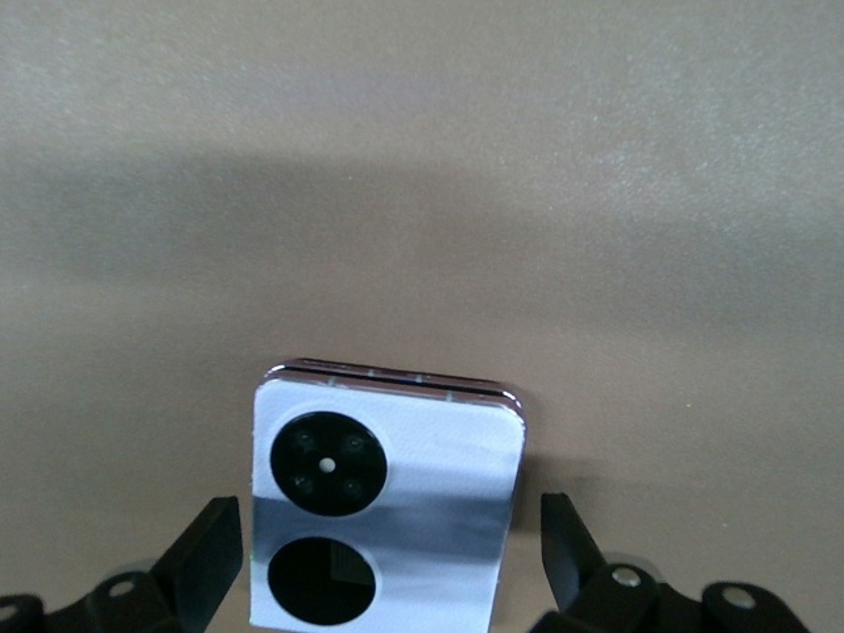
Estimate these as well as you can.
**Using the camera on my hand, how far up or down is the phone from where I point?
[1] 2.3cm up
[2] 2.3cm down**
[1]

